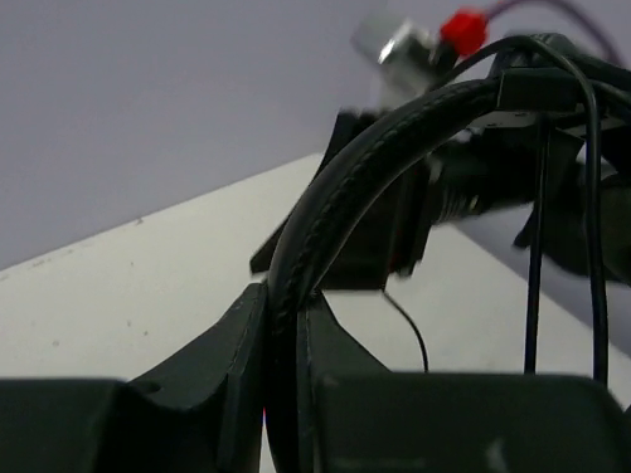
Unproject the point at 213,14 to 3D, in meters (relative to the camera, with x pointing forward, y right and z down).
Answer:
(0.660, -0.138, -0.300)

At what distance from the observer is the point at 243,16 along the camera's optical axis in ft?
2.272

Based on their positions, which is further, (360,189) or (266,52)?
(266,52)

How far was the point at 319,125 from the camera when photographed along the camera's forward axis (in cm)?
93.3

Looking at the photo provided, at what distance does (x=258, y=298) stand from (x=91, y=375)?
53.4 centimetres

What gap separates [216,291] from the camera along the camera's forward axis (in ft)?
2.279

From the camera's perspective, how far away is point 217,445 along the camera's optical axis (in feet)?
0.210

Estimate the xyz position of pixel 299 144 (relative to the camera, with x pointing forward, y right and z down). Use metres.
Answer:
(0.929, -0.031, -0.174)

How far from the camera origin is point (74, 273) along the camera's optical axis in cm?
68.1

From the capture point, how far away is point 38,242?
0.682m

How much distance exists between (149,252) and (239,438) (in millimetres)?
690

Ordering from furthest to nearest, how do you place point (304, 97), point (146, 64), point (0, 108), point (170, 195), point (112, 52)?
point (304, 97), point (170, 195), point (146, 64), point (112, 52), point (0, 108)

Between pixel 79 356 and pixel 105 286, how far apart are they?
0.113 meters

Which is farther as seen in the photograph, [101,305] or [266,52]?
[266,52]

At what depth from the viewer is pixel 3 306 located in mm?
625

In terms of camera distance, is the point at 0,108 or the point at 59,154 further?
the point at 59,154

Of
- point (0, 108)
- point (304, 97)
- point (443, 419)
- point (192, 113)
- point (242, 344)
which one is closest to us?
point (443, 419)

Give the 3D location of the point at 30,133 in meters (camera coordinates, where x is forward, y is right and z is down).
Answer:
(0.590, -0.349, -0.126)

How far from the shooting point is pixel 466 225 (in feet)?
2.906

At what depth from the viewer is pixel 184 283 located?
0.696 metres

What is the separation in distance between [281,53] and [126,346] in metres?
0.495

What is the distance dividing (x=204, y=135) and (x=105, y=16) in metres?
0.234

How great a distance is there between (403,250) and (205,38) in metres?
0.508
